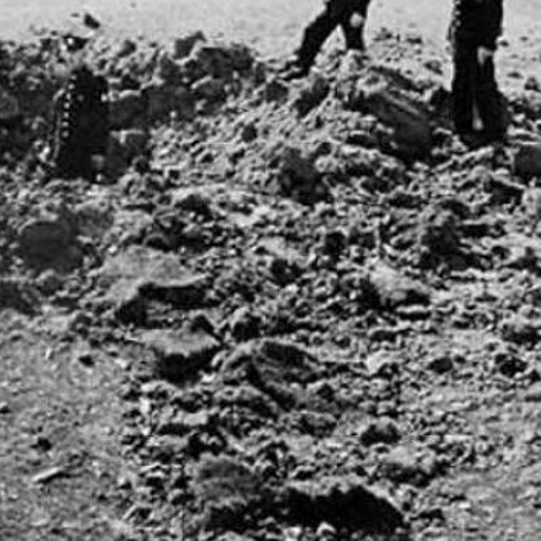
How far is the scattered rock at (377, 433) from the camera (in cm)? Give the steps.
Edge pixels: (358, 436), (400, 432)
Real span ≈ 19.0 cm
Apparent span = √((400 − 358)² + (436 − 432)²) = 42 px
Focal length ≈ 1440 px
Distance from the camera = focal length × real span / apparent span = 1440 × 19.0 / 42 = 651.4 cm
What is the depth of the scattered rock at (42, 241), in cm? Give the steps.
Edge pixels: (16, 240), (75, 240)
Real span ≈ 34.1 cm
Apparent span = 75 − 16 = 59 px
Distance from the camera = focal length × real span / apparent span = 1440 × 34.1 / 59 = 832.3 cm
